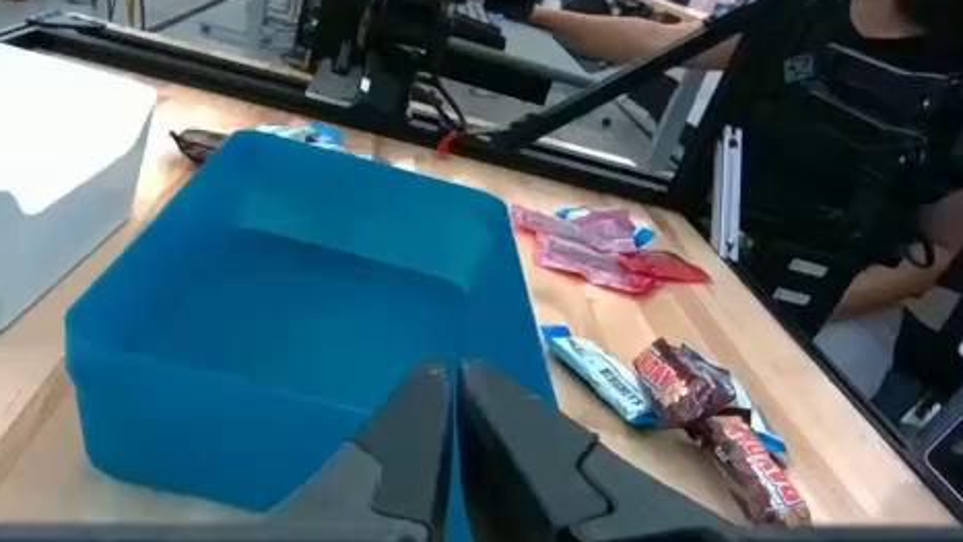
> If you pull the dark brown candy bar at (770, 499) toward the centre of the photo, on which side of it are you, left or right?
Left
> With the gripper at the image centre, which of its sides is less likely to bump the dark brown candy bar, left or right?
Left
